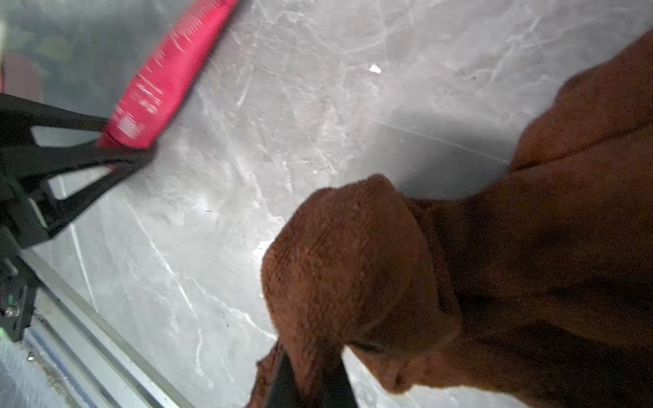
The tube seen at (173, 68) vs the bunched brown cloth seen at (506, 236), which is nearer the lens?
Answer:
the bunched brown cloth
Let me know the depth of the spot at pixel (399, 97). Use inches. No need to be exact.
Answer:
~6 inches
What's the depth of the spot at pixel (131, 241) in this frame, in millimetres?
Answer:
~237 millimetres
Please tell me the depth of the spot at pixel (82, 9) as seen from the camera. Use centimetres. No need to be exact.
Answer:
~26 centimetres
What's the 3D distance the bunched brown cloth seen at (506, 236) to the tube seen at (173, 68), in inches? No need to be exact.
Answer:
~8 inches
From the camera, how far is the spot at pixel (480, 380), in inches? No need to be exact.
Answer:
~5 inches
